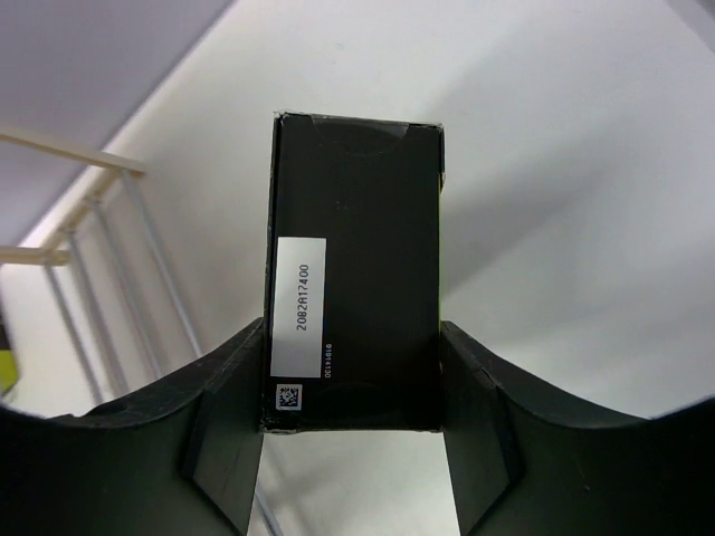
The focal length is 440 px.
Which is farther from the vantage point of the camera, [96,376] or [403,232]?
[96,376]

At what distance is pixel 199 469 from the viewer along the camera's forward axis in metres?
0.076

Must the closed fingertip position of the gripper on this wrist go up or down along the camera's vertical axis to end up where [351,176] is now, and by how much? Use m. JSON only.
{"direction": "up", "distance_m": 0.045}

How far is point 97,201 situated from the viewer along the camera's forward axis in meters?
0.502

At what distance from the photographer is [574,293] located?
28.0 cm

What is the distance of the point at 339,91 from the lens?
1.240 ft

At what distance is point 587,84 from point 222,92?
1.106ft

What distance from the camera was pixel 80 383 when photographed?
0.540 metres

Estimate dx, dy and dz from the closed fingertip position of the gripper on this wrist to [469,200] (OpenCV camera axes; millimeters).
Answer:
(85, -66, 167)

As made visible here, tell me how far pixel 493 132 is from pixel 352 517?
1.031ft

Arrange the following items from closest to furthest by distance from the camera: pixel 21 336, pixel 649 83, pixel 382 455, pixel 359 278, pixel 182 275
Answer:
pixel 359 278, pixel 649 83, pixel 382 455, pixel 182 275, pixel 21 336

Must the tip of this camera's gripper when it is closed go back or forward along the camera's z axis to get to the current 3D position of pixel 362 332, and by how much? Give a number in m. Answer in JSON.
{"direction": "back", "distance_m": 0.026}

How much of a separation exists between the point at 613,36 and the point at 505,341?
0.208 metres

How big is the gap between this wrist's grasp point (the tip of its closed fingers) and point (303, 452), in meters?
0.268

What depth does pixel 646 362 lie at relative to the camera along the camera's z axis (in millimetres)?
259

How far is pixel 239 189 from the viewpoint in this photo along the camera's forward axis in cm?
43.0

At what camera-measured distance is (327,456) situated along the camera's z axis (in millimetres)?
362

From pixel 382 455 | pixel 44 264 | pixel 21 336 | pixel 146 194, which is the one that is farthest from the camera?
pixel 21 336

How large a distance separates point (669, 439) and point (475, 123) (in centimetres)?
30.6

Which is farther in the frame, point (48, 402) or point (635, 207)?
point (48, 402)

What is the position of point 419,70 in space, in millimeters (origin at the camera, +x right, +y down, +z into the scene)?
(50, -153, 342)

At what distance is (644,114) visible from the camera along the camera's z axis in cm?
26.6

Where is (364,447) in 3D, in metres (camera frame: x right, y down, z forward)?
(0.007, 0.142, 0.346)

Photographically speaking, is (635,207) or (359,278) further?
(635,207)

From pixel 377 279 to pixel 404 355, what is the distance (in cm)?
2.3

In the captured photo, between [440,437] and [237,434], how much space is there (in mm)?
250

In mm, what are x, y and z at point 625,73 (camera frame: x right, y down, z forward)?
(169, -121, 272)
